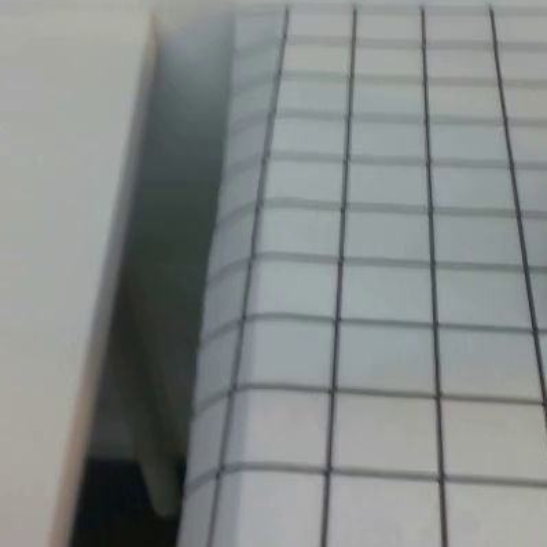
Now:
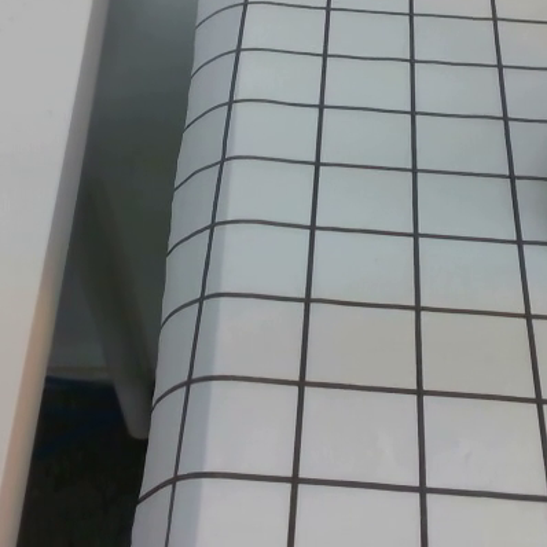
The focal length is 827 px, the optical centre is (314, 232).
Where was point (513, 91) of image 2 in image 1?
[525, 189]
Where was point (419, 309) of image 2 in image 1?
[440, 398]
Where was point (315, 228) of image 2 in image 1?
[339, 321]
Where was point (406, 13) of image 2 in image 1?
[421, 120]
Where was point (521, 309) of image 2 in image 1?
[538, 396]
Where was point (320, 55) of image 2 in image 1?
[342, 160]
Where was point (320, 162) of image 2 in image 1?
[344, 258]
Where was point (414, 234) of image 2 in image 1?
[433, 324]
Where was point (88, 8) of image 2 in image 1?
[129, 124]
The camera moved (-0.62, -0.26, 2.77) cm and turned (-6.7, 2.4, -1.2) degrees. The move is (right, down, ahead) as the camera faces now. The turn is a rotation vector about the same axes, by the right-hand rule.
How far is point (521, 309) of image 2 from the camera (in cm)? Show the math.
Same point in image 1: (538, 396)
Lens distortion: small
Without the rotation = (538, 396) rotated by (6.7, -2.4, 1.2) degrees = (495, 300)
Disparity in x = 495 − 521 = -26 px
Pixels from centre = 495 − 314 = 181 px
Depth = (focal length × move right − pixels from centre × move ahead) ÷ disparity = (827 × (-0.62) − 181 × 2.77) ÷ (-26) = (-512.74 − 501.37) ÷ (-26) = -1014.11 ÷ (-26) = 39.0 cm
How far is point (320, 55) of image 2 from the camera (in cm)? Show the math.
Same point in image 1: (342, 160)
Lens distortion: small
Without the rotation = (342, 160) rotated by (6.7, -2.4, 1.2) degrees = (310, 61)
Disparity in x = 310 − 320 = -10 px
Pixels from centre = 310 − 314 = -4 px
Depth = (focal length × move right − pixels from centre × move ahead) ÷ disparity = (827 × (-0.62) − (-4) × 2.77) ÷ (-10) = (-512.74 − (-11.08)) ÷ (-10) = -501.66 ÷ (-10) = 50.2 cm
